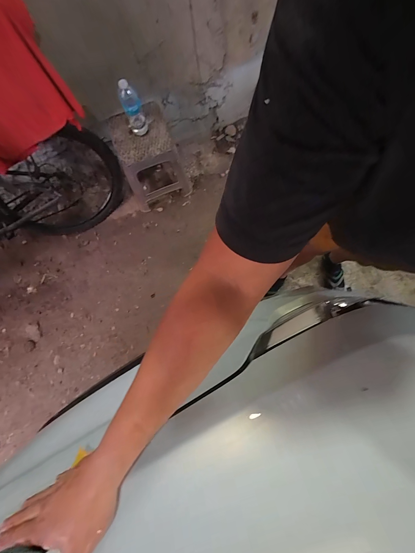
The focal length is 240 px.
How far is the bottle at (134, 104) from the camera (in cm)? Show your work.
Edge pixels: (121, 78), (143, 135)
Actual size: about 26.2 cm
Size in pixels = sqrt((143 - 121)^2 + (135 - 78)^2) = 61 px
Depth = focal length * actual size / size in pixels = 240 * 26.2 / 61 = 103.1 cm
